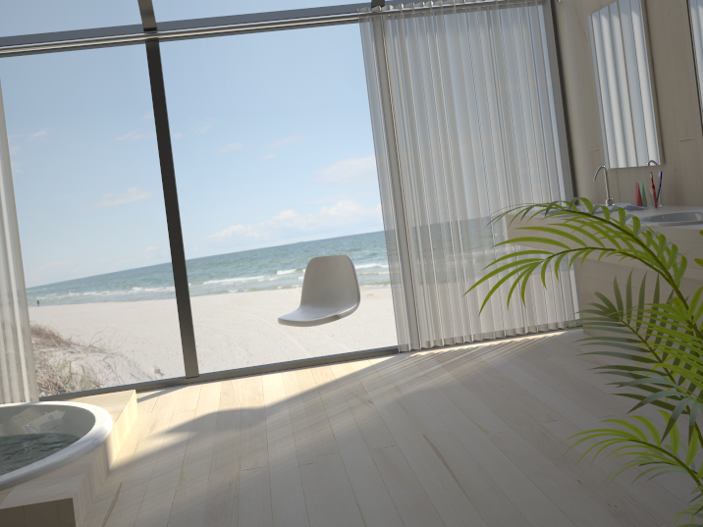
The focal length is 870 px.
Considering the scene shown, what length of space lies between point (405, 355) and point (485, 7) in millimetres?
2161

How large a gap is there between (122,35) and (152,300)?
10.7 m

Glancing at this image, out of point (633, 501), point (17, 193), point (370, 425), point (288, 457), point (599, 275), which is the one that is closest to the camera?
point (633, 501)

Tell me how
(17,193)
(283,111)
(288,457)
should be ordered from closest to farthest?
(288,457)
(17,193)
(283,111)

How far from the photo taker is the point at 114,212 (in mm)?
14908

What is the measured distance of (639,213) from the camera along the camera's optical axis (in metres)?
3.99

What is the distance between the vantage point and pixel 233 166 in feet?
50.2

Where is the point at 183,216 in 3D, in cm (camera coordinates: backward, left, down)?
(-1522, 295, -83)

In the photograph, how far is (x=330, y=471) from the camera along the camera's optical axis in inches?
133

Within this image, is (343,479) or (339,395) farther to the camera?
(339,395)

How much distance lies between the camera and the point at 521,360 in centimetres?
479

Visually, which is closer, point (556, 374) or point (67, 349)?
point (556, 374)

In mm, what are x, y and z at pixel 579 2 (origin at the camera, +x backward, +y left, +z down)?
(-4928, -1328, -1515)

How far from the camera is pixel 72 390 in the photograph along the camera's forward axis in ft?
48.5

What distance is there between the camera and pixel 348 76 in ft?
50.1

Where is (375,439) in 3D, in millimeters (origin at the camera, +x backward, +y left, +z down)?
(-3705, -100, 728)

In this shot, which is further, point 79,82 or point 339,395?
point 79,82

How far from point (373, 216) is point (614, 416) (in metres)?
12.0

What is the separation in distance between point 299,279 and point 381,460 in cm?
1221

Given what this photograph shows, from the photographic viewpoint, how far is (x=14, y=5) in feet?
46.3

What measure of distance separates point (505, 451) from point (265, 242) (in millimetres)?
12367

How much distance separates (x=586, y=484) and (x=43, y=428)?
9.02ft

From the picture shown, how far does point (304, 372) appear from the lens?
204 inches
